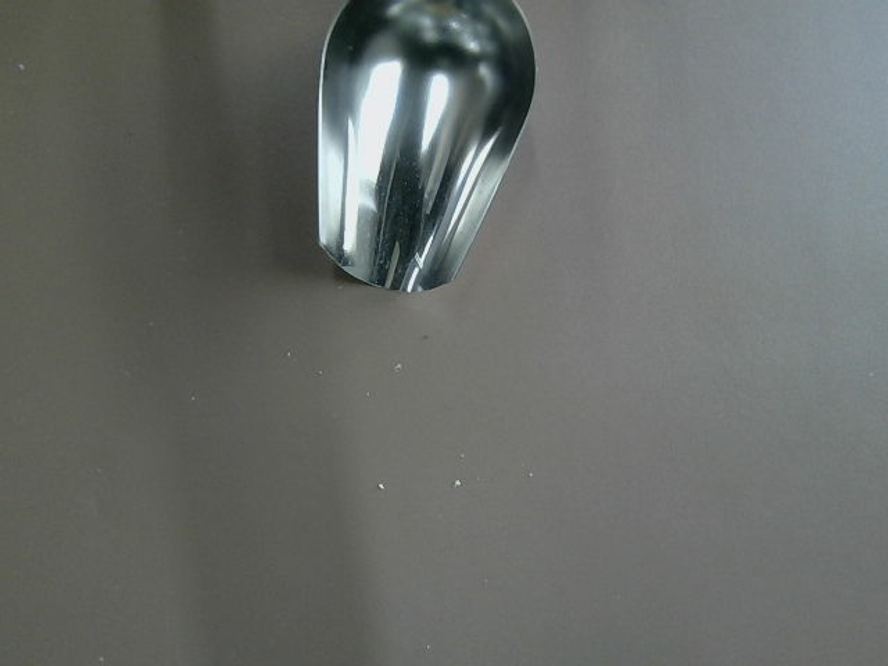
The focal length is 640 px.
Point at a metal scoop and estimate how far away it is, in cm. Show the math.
Location: (426, 79)
Edges: (319, 145), (515, 145)
Apparent size = 515 - 319 = 196 px
Actual size ≈ 9.0 cm
Depth = focal length * actual size / apparent size = 640 * 9.0 / 196 = 29.4 cm
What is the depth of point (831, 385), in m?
0.335
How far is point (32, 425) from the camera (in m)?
0.332
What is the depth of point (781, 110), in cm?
33.1
